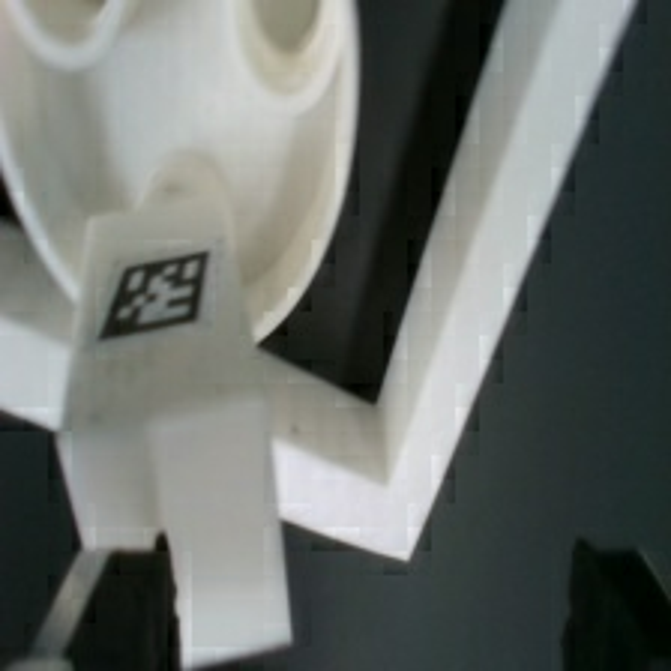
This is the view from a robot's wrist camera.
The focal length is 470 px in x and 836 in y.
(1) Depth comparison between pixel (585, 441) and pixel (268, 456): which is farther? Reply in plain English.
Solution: Looks like pixel (585, 441).
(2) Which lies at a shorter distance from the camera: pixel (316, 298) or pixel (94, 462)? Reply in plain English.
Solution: Pixel (94, 462) is closest.
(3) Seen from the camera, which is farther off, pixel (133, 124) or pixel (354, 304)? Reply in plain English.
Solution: I'd go with pixel (354, 304).
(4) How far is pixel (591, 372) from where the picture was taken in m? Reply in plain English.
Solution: I'd estimate 0.217 m.
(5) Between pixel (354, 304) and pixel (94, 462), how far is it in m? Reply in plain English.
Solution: Somewhere around 0.122 m.
